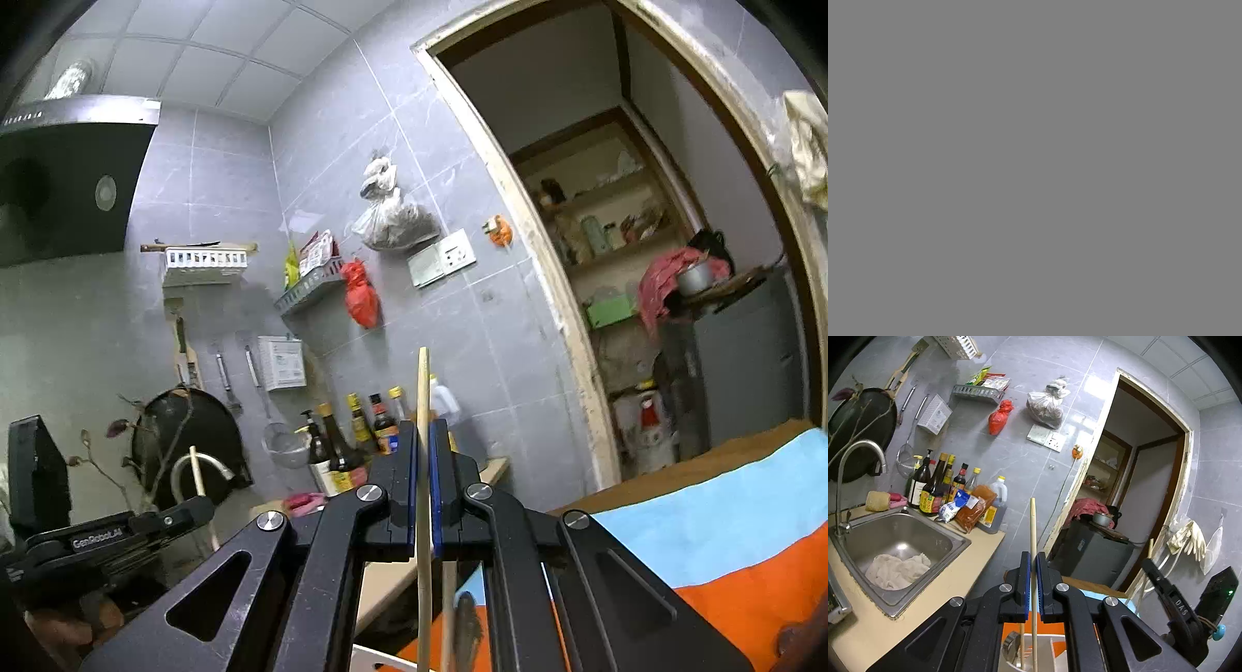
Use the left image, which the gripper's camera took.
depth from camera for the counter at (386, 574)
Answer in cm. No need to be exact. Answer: 38
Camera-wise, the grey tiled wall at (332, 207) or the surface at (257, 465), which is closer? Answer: surface at (257, 465)
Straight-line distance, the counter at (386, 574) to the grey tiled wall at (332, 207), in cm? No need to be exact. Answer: 99
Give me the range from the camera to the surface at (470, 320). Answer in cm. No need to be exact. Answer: 73
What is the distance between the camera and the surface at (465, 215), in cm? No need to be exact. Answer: 70
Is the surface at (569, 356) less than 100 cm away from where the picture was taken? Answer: yes
